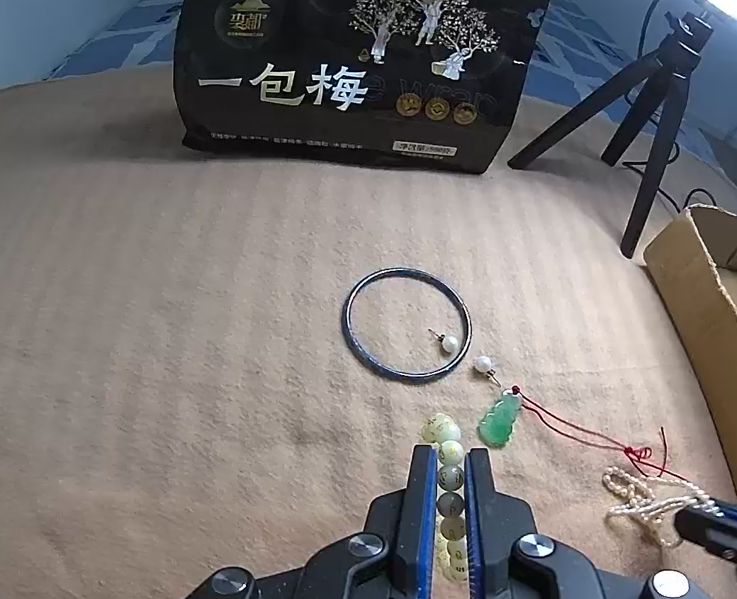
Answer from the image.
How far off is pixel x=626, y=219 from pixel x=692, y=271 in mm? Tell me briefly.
107 mm
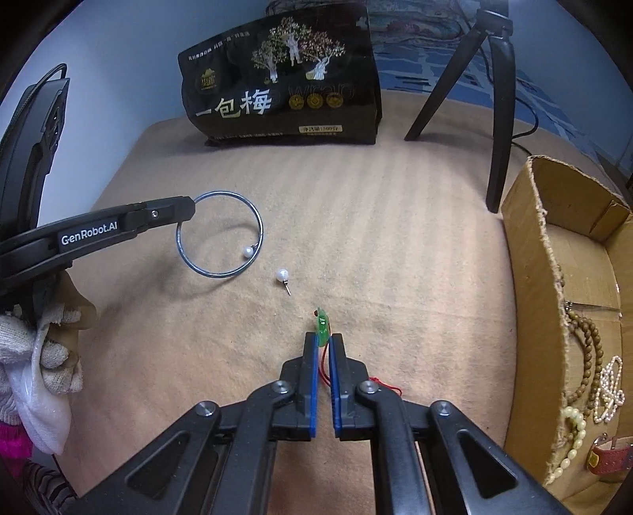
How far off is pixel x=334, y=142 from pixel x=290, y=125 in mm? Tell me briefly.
51 mm
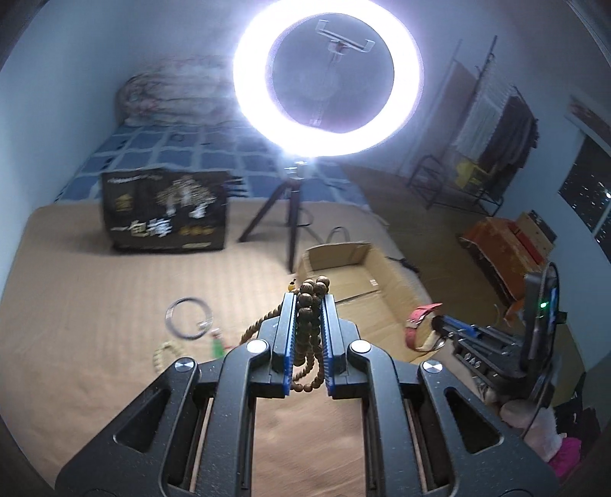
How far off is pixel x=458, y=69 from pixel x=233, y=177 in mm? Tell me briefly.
2205 mm
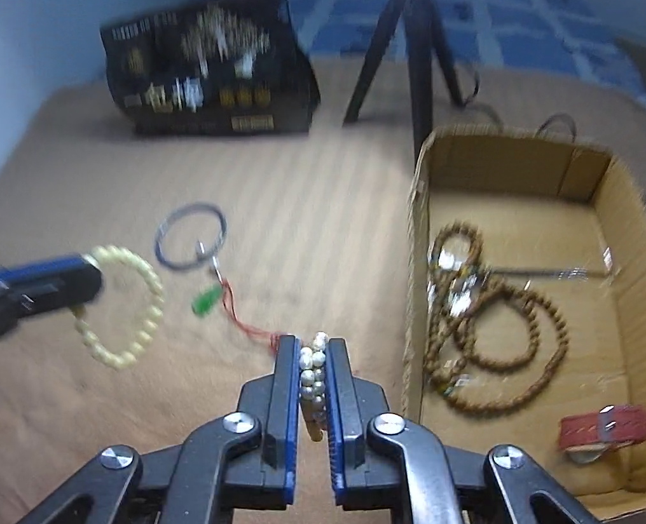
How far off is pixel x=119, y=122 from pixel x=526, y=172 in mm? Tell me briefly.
501 mm
